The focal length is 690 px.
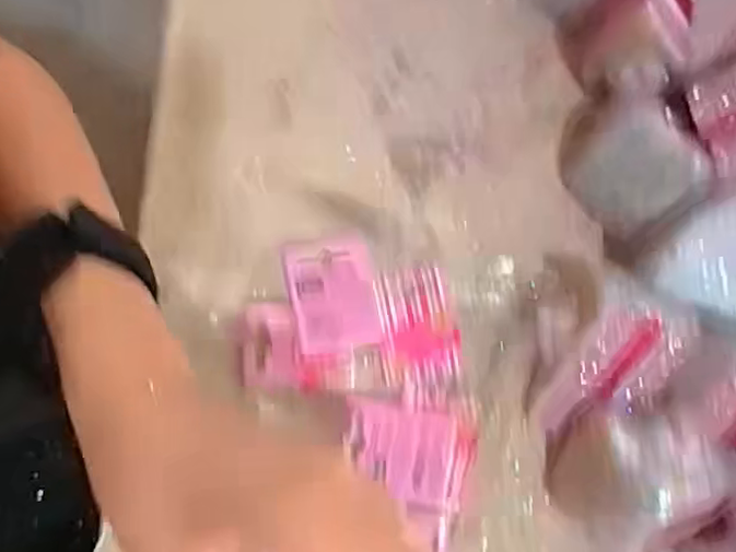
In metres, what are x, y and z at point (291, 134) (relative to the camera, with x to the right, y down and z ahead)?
(-0.045, -0.081, 0.398)

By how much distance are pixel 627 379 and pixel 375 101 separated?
20.6 centimetres

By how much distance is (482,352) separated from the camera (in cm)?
37.4

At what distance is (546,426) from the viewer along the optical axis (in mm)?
370

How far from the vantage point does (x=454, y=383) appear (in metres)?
0.371

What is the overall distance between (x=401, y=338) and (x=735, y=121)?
20.1 cm

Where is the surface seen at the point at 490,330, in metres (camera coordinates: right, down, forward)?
(0.066, 0.030, 0.375)

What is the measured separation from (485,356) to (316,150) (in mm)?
150

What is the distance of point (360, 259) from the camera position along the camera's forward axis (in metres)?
0.375

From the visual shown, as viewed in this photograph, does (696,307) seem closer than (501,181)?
Yes

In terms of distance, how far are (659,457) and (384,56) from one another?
0.265 m

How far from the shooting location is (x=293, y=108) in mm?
401

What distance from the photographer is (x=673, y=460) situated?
0.316 m

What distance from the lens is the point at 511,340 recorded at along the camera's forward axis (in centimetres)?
37.4

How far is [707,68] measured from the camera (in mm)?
369

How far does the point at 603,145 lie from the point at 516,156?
0.047m

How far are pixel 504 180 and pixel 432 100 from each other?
0.211 feet

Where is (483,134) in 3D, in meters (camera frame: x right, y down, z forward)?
(0.067, -0.082, 0.408)

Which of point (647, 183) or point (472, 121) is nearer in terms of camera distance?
point (647, 183)

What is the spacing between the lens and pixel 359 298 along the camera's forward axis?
371 millimetres
